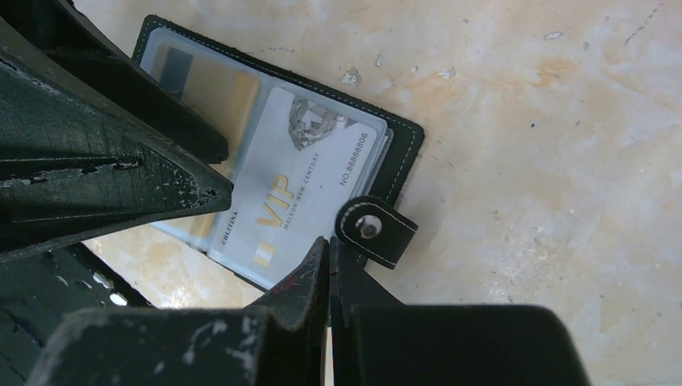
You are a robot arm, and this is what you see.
[request] How far would I have to move to get from the spot at (507, 84) to the spot at (585, 18) in a straight line?
a. 0.037 m
b. 0.023 m
c. 0.014 m
[reply] a
[request] How far would I have to move to get from the spot at (384, 113) to the spot at (26, 195) in a straight line?
a. 0.190 m
b. 0.132 m
[reply] b
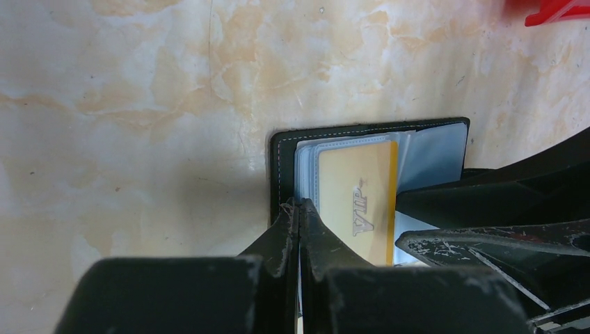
[request] How far would I have to move to get from the spot at (128, 298) to the spot at (76, 113) in a straight line?
a. 0.501 m
b. 0.287 m
c. 0.164 m
d. 0.094 m
[reply] d
[request] How far would I have to move to get from the spot at (521, 35) to the spot at (345, 240) in a straight line?
a. 0.213 m
b. 0.501 m
c. 0.327 m
[reply] a
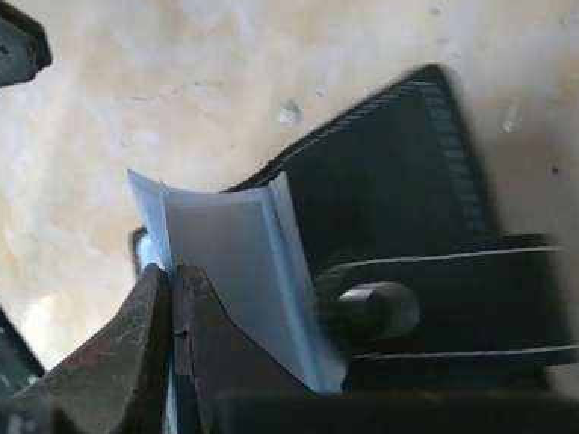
[request] How far would I have to move to get from the spot at (381, 336) to the spot at (493, 158) in a straight line?
a. 0.019 m
b. 0.011 m
c. 0.056 m
d. 0.033 m
[reply] c
[request] How far would I have to move to get from the spot at (156, 112) to the spot at (212, 108) in a straight line?
a. 0.065 m
b. 0.030 m
[reply] b
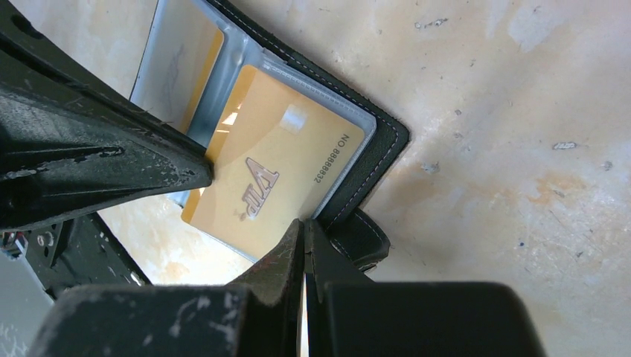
[request] How far would I have to move to get from the spot at (17, 297) to the spot at (496, 71) in a straight line?
a. 3.514 m
b. 1.804 m
c. 0.926 m
d. 0.476 m
[reply] d
[request] How far would I have to move to get from the spot at (529, 96) to the spot at (353, 94) in a straight line?
a. 0.016 m
b. 0.031 m
c. 0.008 m
d. 0.062 m
[reply] d
